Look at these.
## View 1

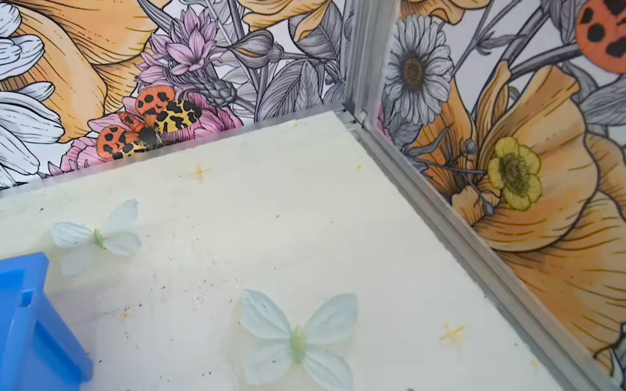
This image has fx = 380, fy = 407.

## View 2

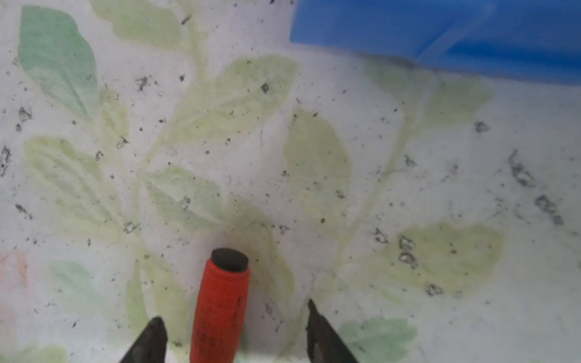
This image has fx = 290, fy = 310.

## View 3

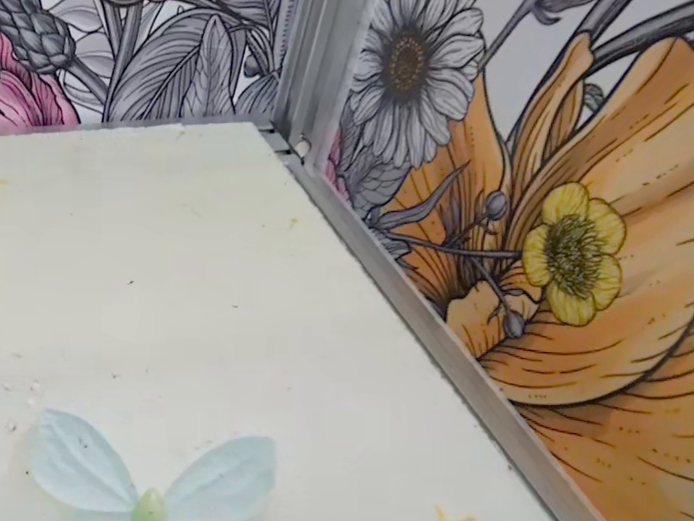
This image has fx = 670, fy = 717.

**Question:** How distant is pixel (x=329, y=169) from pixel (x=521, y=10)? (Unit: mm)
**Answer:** 187 millimetres

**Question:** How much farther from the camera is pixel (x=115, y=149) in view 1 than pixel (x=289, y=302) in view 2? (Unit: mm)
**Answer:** 361 millimetres

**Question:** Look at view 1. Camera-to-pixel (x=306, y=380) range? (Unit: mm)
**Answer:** 299 millimetres

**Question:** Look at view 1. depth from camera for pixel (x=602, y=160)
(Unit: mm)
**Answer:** 348 millimetres

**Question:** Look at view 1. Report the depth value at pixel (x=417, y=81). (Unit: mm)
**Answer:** 508 millimetres

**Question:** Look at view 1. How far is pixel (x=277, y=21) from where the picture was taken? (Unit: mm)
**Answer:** 486 millimetres

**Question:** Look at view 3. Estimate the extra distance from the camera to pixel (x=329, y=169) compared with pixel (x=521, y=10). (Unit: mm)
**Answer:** 150 millimetres

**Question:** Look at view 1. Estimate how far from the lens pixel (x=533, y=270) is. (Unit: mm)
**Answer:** 428 millimetres

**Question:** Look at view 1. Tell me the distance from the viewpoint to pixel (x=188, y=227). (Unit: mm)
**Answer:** 394 millimetres

